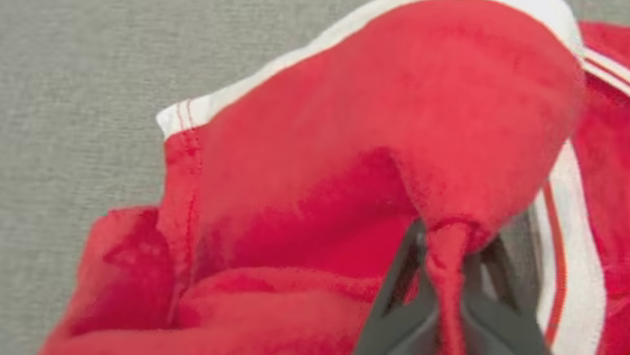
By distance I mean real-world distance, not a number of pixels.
- Length of the straight line joining the spot at (410, 342) and the spot at (43, 325)? A rough figure will do.
- 203 mm.
- how far away is the spot at (613, 143) from the spot at (93, 121)
A rough figure will do.
- 223 mm.
- Compared with the spot at (410, 342), is the spot at (611, 216) closer to the camera?
- Nope.
- Between the spot at (163, 2) and the spot at (43, 325), which is further from where the shot was taken?
- The spot at (163, 2).
